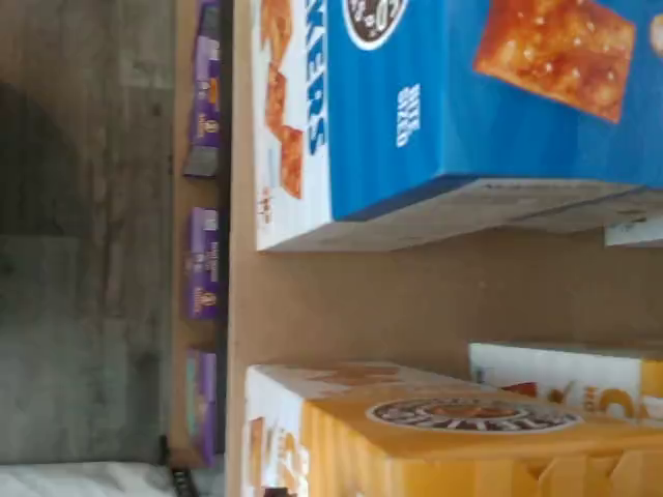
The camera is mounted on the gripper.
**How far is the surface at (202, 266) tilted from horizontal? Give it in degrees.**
~7°

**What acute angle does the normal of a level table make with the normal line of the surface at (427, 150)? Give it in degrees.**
~90°

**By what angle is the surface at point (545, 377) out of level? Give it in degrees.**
~88°

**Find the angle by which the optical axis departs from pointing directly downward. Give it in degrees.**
~18°

